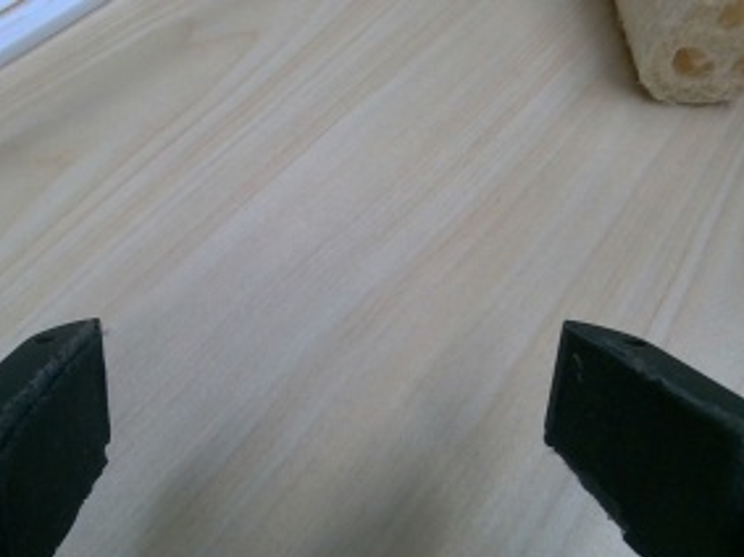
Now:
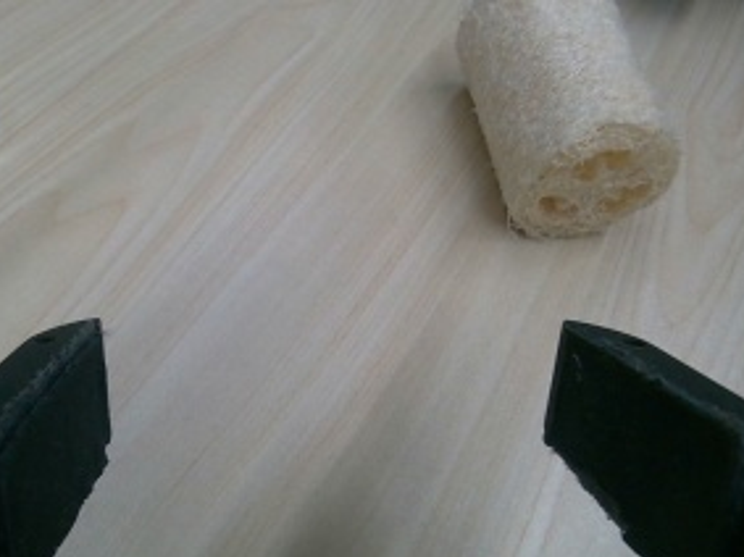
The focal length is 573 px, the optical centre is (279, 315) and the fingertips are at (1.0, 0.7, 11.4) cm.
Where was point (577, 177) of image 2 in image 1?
[722, 22]
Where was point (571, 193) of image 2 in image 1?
[712, 44]
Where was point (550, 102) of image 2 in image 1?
out of view
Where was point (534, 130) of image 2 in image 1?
out of view
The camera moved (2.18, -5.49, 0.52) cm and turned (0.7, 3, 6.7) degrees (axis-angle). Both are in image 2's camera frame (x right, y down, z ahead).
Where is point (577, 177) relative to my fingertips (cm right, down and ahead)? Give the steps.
Same point in image 1: (722, 22)
Lens distortion: small
Corrected for the turn = (722, 22) rotated by (-0.7, -3, -6.7) degrees = (639, -5)
Shift in y = -5 - 177 = -182 px
Pixels from centre = -5 - 315 = -320 px
Depth = (focal length * move down - pixels from centre * move ahead) / shift = (573 * (-5.49) - (-320) * 0.52) / (-182) = (-3145.77 - (-166.4)) / (-182) = -2979.37 / (-182) = 16.4 cm
Right of the camera = (x - centre x) * depth / focal length = (577 - 279) * 16.4 / 573 = 8.5 cm
Down from the camera = (y - centre y) * depth / focal length = (177 - 315) * 16.4 / 573 = -3.9 cm
From the fingertips = (right, down, depth) - fingertips = (8.5, -3.9, 16.4) - (1.0, 0.7, 11.4) = (7.5, -4.6, 5.0) cm
If I closed now, would that point be between the fingertips? no
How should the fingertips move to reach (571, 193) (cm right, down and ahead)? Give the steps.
Same point in image 1: (712, 44)
Lens distortion: small
Corrected for the turn = (712, 44) rotated by (-0.7, -3, -6.7) degrees = (632, 17)
Shift in y = 17 - 193 = -176 px
Pixels from centre = 17 - 315 = -298 px
Depth = (focal length * move down - pixels from centre * move ahead) / shift = (573 * (-5.49) - (-298) * 0.52) / (-176) = (-3145.77 - (-154.96)) / (-176) = -2990.81 / (-176) = 17.0 cm
Right of the camera ≈ 8.8 cm
Down from the camera ≈ -3.7 cm
From the fingertips = (right, down, depth) - fingertips = (8.8, -3.7, 17.0) - (1.0, 0.7, 11.4) = (7.8, -4.4, 5.6) cm
If I closed now, would that point be between the fingertips? no
